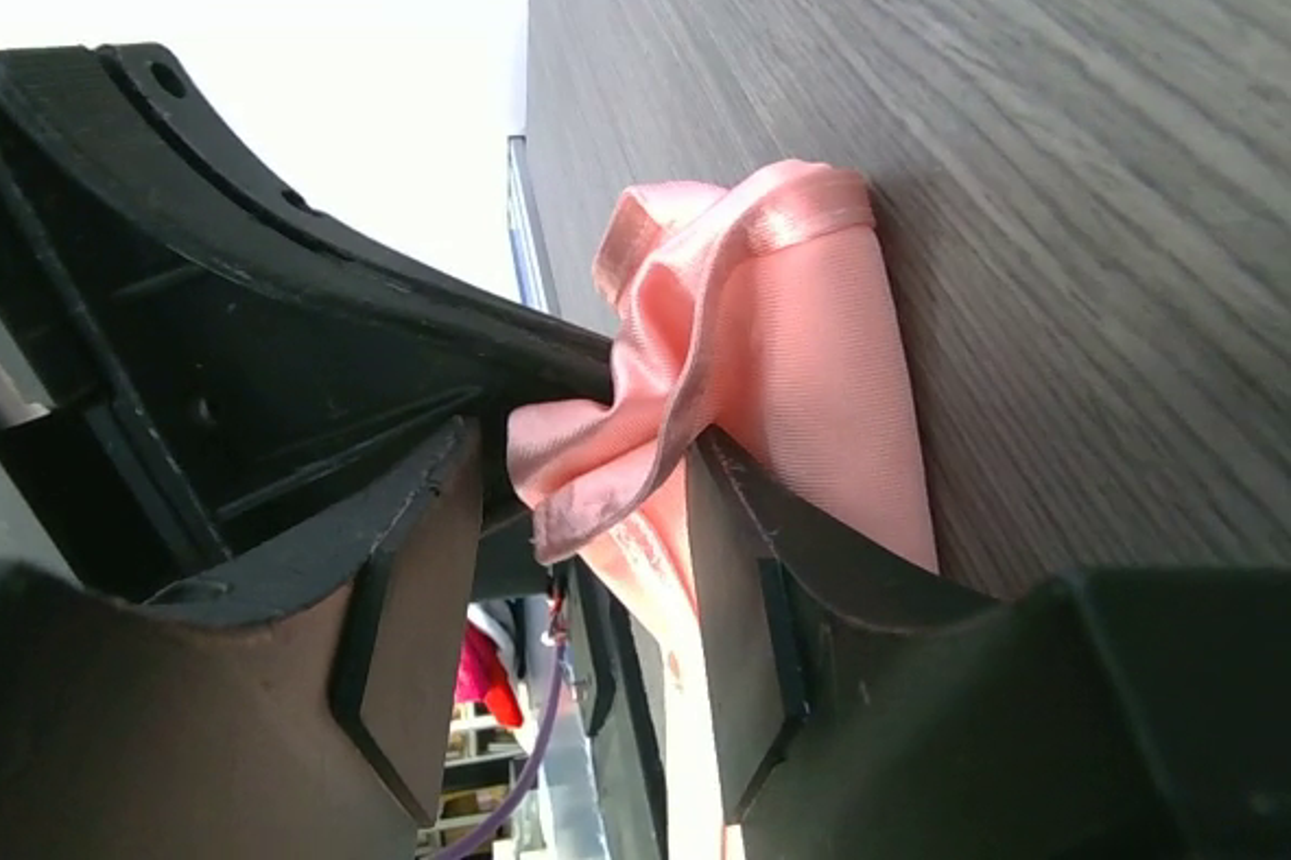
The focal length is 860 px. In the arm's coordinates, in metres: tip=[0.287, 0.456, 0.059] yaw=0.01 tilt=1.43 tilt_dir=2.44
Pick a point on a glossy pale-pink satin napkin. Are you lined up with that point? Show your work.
Glossy pale-pink satin napkin: at (750, 297)
Where the gripper would land if it went straight down: (579, 438)
Offset right in the image ≈ 0.024 m
Offset up in the image ≈ 0.027 m
Image right, in the arm's axes = (cos(yaw), sin(yaw)) = (cos(0.01), sin(0.01)) = (1.000, 0.010)
Image up, in the arm's axes = (-sin(yaw), cos(yaw)) = (-0.010, 1.000)
Move = offset right * image right + offset up * image up = 0.024 * (1.000, 0.010) + 0.027 * (-0.010, 1.000) = (0.024, 0.027) m
Goal = tip + move = (0.287, 0.456) + (0.024, 0.027) = (0.311, 0.483) m
Length of the move = sqrt(0.024^2 + 0.027^2) = 0.036 m
Lined up (within 0.02 m)? 0.036 >= 0.02, so no
